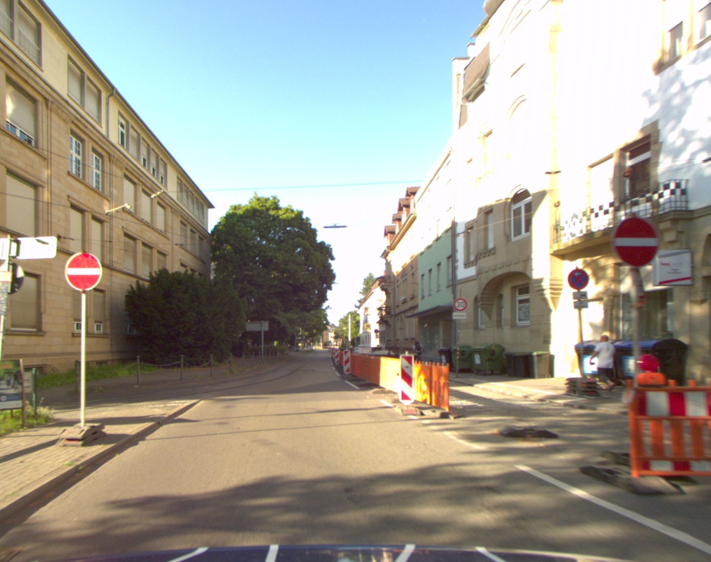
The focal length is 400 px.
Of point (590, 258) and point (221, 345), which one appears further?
point (221, 345)

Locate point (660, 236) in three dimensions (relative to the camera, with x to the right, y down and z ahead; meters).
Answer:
(8.32, -1.09, 13.70)

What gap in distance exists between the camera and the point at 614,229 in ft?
52.5

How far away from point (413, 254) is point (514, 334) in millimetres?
18280

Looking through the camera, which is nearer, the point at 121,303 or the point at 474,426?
the point at 474,426

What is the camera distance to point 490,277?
20.9 meters

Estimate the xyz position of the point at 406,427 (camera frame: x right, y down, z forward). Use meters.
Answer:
(1.03, 3.13, 8.63)

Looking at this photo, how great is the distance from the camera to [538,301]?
18.3m

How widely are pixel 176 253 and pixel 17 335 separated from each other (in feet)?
62.6

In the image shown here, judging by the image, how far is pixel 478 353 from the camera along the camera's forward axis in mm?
22570

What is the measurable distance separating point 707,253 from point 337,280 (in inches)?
1405

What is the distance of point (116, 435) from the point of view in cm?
629

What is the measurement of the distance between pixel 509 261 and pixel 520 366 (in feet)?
15.5

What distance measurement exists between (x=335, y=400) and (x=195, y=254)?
94.8 ft

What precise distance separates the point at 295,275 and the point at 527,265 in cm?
2242

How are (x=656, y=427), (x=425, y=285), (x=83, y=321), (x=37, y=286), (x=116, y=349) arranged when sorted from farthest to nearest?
(x=425, y=285), (x=116, y=349), (x=83, y=321), (x=37, y=286), (x=656, y=427)

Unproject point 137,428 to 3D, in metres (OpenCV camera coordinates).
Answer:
(-4.32, 2.86, 6.99)

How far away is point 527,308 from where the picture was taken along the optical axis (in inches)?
809

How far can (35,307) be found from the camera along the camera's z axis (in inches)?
606

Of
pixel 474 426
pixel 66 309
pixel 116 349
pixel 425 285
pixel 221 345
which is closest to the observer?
pixel 474 426

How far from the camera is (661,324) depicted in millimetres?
15999

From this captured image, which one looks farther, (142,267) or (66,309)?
(142,267)

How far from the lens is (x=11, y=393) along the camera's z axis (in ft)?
19.0
